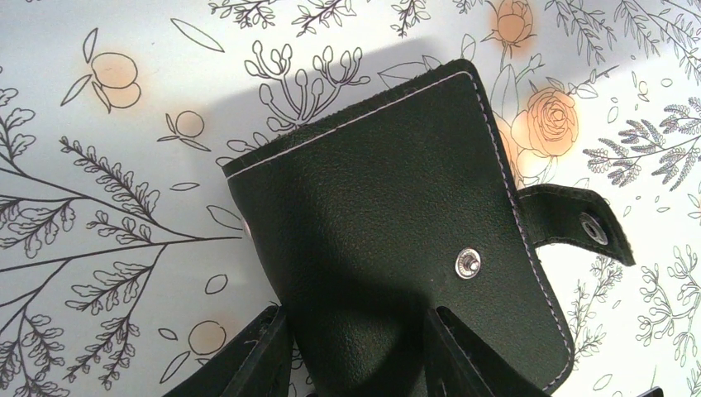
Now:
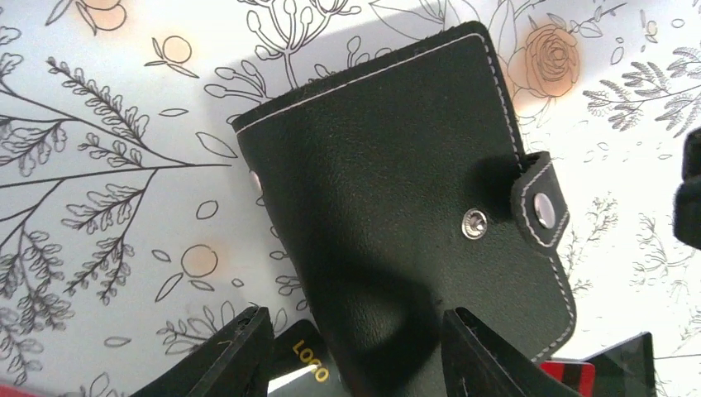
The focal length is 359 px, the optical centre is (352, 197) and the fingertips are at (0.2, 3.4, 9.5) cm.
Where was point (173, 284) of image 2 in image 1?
[179, 364]
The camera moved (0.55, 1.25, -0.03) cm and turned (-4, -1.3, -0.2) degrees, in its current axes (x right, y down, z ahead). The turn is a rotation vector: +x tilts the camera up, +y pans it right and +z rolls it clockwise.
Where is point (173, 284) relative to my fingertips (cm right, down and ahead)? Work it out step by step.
In image 1: (179, 364)
Lens distortion: small
Corrected for the turn = (179, 364) rotated by (4, 1.3, 0.2) degrees = (193, 332)
Disparity in y = 332 - 284 = 48 px
Pixels from centre = 332 - 197 = 135 px
Depth = (focal length × move down - pixels from centre × move ahead) / disparity = (359 × 1.25 - 135 × (-0.03)) / 48 = (448.75 - (-4.05)) / 48 = 452.8 / 48 = 9.4 cm
Right of the camera = (x - centre x) × depth / focal length = (173 - 352) × 9.4 / 359 = -4.7 cm
Down from the camera = (y - centre y) × depth / focal length = (284 - 197) × 9.4 / 359 = 2.3 cm
From the fingertips = (right, down, depth) - fingertips = (-4.7, 2.3, 9.4) - (0.2, 3.4, 9.5) = (-4.9, -1.1, -0.1) cm
Between the fingers? maybe
